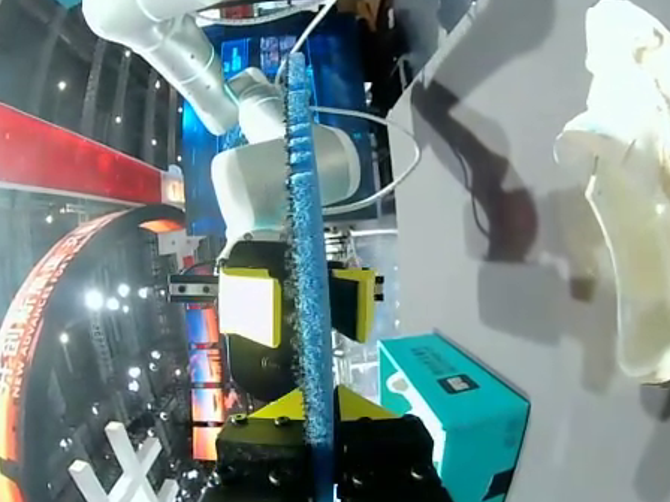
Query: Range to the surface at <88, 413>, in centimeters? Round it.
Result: The camera is 374 cm from the surface at <88, 413>.
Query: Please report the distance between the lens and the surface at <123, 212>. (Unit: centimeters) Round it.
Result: 483 cm or so.
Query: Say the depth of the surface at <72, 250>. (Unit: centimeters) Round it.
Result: 365 cm or so.
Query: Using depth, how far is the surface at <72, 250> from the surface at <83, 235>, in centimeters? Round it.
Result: Around 37 cm, point to point.
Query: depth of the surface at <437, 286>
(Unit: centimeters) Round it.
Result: About 68 cm.
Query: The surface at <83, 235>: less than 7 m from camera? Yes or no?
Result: Yes.
